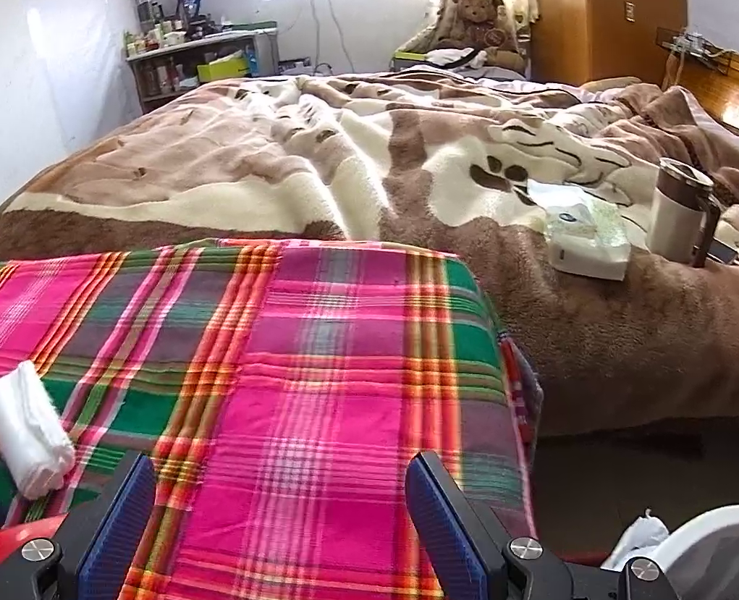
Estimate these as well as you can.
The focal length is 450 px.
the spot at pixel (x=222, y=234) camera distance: 51.0 centimetres
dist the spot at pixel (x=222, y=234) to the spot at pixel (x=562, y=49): 204.8 centimetres
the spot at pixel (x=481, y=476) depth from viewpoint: 19.5 centimetres
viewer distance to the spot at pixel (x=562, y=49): 176.5 centimetres
